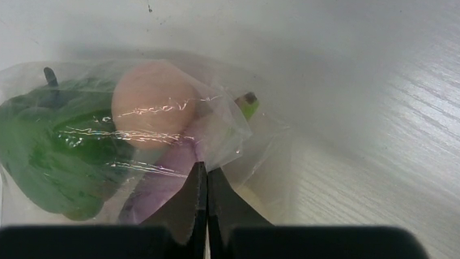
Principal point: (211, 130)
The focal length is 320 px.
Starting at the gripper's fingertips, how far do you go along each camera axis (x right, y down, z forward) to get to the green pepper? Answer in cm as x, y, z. (-9.1, -1.3, 4.0)
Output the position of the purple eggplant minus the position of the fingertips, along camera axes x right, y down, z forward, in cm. (-2.6, 0.9, 3.6)
